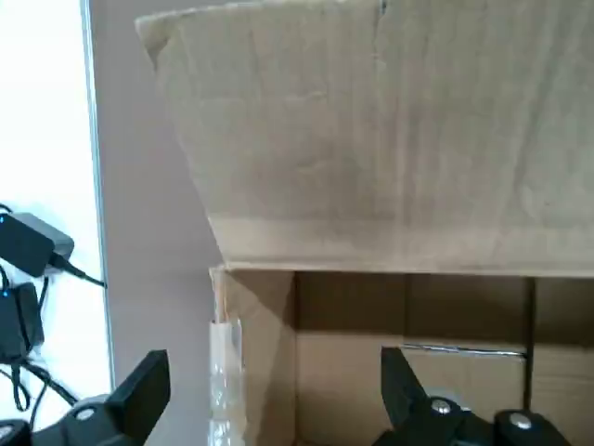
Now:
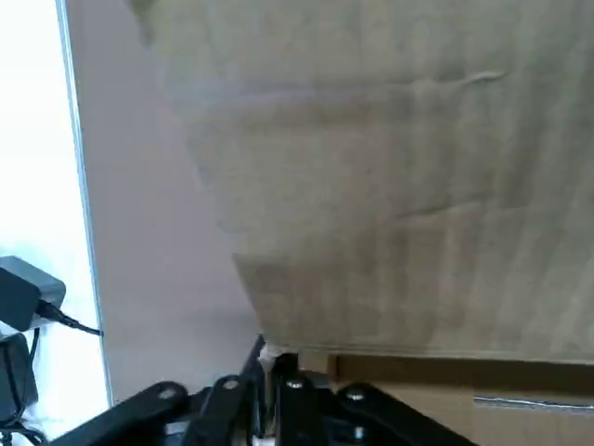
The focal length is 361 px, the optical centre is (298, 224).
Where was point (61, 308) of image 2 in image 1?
[69, 261]
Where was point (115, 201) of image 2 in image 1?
[124, 170]
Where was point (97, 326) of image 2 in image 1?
[102, 279]
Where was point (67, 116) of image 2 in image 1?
[85, 93]
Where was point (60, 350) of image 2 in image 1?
[66, 298]
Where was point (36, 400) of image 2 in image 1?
[42, 340]
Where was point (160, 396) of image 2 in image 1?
on the gripper
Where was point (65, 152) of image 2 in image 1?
[81, 124]
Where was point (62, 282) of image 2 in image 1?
[71, 239]
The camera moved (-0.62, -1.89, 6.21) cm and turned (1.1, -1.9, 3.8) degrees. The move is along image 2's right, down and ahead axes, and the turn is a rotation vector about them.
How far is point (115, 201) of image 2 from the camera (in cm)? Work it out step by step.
Match in image 1: (124, 170)
Lens distortion: small
Without the rotation = (124, 170) rotated by (-1.1, 1.9, -3.8) degrees = (136, 189)
Disparity in x = 136 - 115 = 21 px
Pixels from centre = 136 - 298 = -162 px
Depth = (focal length * move right - pixels from centre * move ahead) / disparity = (361 * (-0.62) - (-162) * 6.21) / 21 = (-223.82 - (-1006.02)) / 21 = 782.2 / 21 = 37.2 cm
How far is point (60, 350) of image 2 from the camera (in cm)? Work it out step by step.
Match in image 1: (66, 298)
Lens distortion: small
Without the rotation = (66, 298) rotated by (-1.1, 1.9, -3.8) degrees = (87, 318)
Disparity in y = 318 - 350 = -32 px
Pixels from centre = 318 - 224 = 94 px
Depth = (focal length * move down - pixels from centre * move ahead) / disparity = (361 * (-1.89) - 94 * 6.21) / (-32) = (-682.29 - 583.74) / (-32) = -1266.03 / (-32) = 39.6 cm
